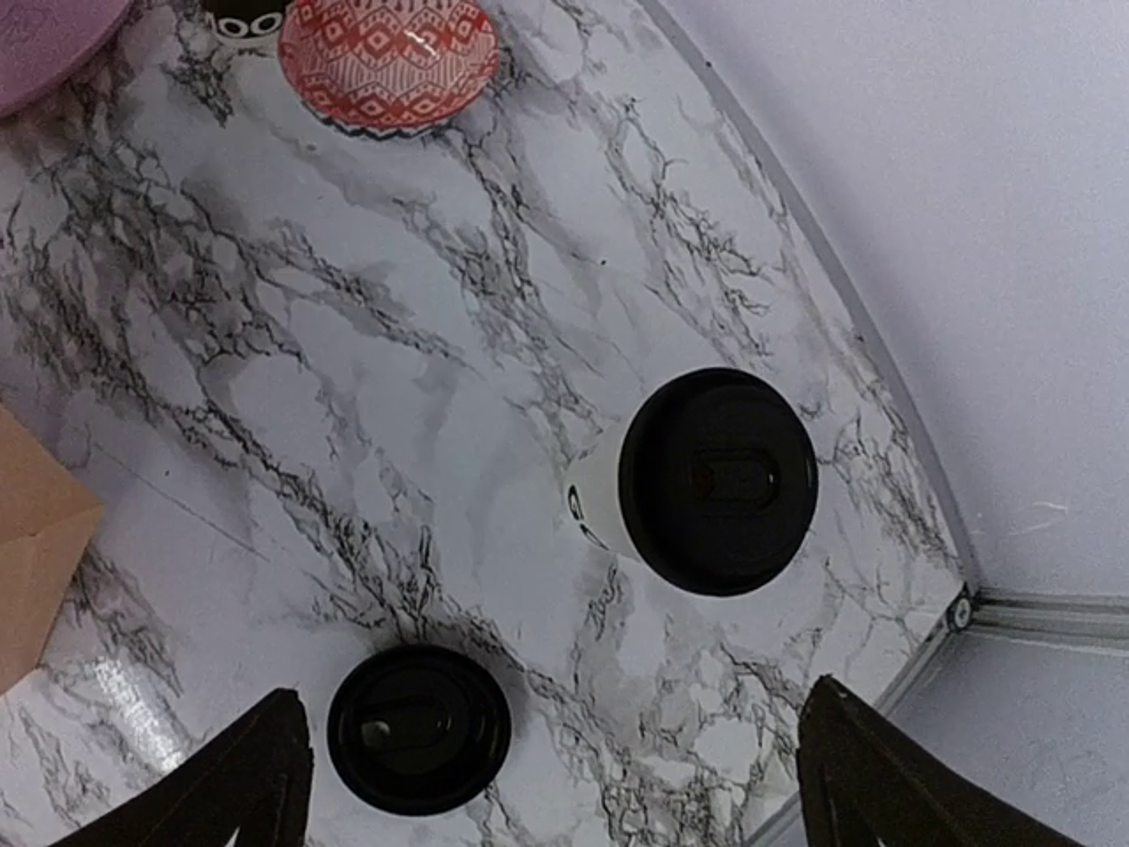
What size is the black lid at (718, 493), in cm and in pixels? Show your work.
True size ≈ 8.6 cm
Edge pixels: (718, 369), (718, 595)
Apparent size = 595 − 369 = 226 px
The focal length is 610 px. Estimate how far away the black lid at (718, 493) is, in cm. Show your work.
Distance = focal length × true size / apparent size = 610 × 8.6 / 226 = 23.2 cm
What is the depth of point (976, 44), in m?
0.25
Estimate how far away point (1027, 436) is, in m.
0.36
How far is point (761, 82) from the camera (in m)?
0.40
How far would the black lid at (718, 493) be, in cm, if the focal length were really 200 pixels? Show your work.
Distance = focal length × true size / apparent size = 200 × 8.6 / 226 = 7.6 cm
